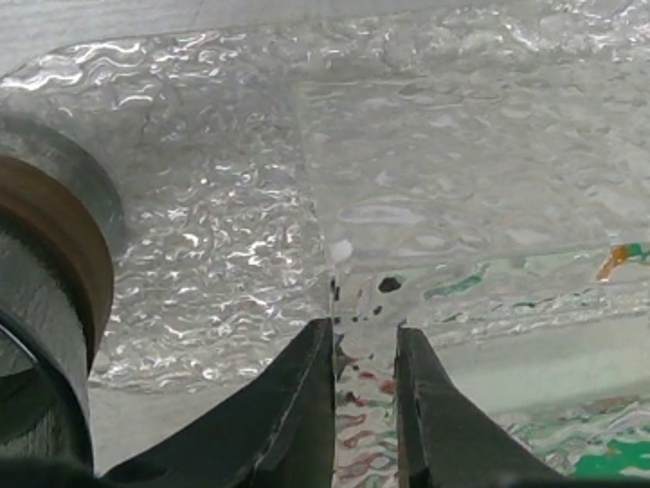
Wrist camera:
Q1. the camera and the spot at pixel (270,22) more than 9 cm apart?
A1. Yes

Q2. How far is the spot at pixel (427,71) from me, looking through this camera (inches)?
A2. 8.6 in, roughly.

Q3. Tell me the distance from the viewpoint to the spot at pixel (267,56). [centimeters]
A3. 21.2 cm or so.

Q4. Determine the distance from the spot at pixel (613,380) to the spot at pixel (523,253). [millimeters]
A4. My estimate is 183 mm.

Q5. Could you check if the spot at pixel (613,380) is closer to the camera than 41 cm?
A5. Yes

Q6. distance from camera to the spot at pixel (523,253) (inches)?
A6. The depth is 4.6 in.

